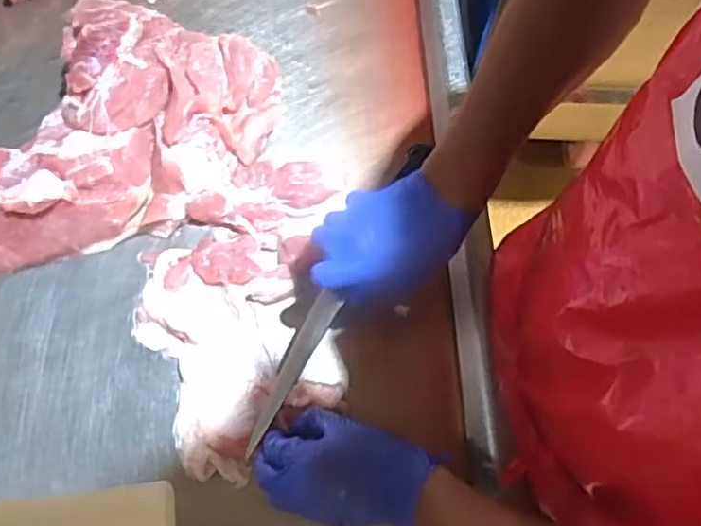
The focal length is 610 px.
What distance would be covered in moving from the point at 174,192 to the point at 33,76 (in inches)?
10.37

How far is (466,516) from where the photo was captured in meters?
0.428

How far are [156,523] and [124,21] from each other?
0.486 m

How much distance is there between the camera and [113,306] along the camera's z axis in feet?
1.924

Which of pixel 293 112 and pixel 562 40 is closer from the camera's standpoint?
pixel 562 40

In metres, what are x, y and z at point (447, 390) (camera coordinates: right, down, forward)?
(0.092, 0.120, 0.590)

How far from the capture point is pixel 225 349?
57.0 centimetres

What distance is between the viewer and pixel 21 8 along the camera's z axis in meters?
0.714

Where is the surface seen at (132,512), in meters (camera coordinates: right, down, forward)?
(-0.128, 0.146, 0.358)

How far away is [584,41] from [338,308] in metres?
0.278

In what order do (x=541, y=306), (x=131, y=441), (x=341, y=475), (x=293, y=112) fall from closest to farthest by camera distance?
1. (x=541, y=306)
2. (x=341, y=475)
3. (x=131, y=441)
4. (x=293, y=112)

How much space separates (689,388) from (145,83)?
1.784ft

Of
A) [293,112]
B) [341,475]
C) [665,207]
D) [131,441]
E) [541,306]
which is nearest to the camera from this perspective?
[665,207]

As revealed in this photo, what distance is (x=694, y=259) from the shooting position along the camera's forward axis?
0.858ft

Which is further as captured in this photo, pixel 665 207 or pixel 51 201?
pixel 51 201

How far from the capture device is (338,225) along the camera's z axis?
52.4 cm

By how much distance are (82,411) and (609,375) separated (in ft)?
1.471

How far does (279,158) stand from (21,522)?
0.410 m

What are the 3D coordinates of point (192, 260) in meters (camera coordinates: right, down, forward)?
(-0.150, -0.002, 0.576)

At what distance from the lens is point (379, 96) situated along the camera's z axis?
26.54 inches

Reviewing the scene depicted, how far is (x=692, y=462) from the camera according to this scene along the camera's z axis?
279 millimetres

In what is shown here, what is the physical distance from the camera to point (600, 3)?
0.415 m

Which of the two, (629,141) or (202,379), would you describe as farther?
(202,379)
